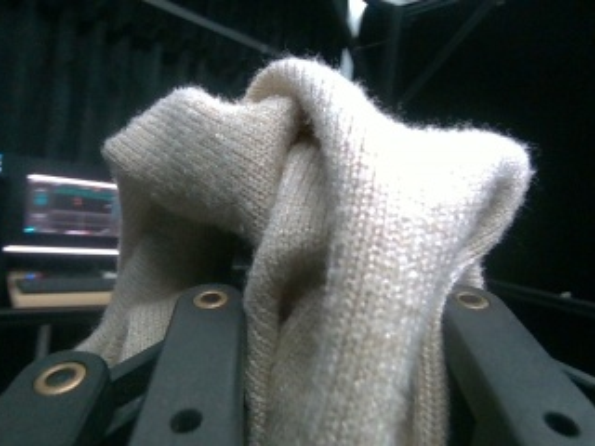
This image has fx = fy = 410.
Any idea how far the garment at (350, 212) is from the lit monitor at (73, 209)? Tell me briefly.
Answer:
167.5 centimetres or so.
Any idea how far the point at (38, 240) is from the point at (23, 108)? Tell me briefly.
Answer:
61.2 centimetres or so.
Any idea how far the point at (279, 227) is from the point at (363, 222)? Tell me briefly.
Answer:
1.7 centimetres or so.
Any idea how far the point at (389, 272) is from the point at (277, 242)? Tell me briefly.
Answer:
2.1 centimetres or so.
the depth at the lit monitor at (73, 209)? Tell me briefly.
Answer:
The depth is 150.0 centimetres.
